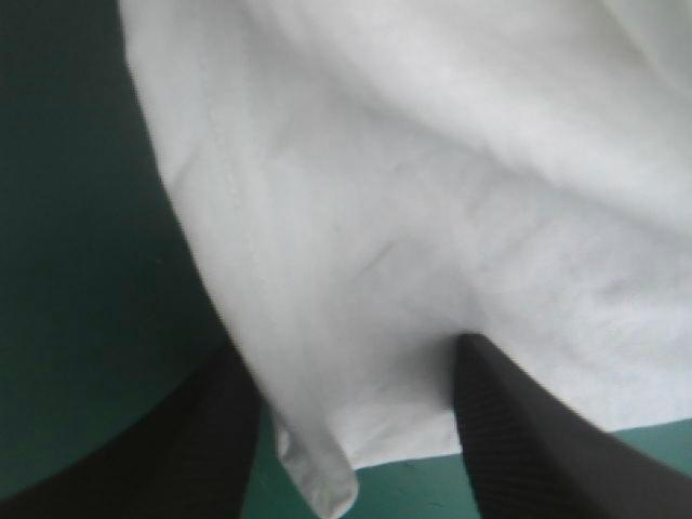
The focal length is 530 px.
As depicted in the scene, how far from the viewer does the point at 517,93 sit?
95mm

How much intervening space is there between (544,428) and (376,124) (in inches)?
2.22

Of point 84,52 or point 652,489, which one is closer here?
point 652,489

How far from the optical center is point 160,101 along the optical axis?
94mm

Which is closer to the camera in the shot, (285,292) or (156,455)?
(156,455)

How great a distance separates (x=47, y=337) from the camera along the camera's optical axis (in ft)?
0.379

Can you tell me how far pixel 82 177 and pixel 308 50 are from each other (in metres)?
0.050

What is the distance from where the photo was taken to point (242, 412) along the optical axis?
10.7 cm

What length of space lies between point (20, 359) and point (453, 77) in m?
0.108

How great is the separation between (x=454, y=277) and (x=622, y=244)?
0.108ft

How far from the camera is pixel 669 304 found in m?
0.111

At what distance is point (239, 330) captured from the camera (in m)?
0.109

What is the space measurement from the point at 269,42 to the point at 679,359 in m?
0.106

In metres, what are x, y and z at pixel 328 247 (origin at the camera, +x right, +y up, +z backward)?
(-0.003, -0.003, -0.106)

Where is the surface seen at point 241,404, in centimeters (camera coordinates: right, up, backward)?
(-2.0, -3.4, -10.6)

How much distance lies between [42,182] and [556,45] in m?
0.097

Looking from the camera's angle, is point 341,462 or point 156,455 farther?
point 341,462

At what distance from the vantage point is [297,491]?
13.2cm

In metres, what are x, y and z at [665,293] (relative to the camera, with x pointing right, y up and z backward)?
(0.065, -0.012, -0.110)

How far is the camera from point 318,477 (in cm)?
11.9

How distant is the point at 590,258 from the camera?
108 millimetres
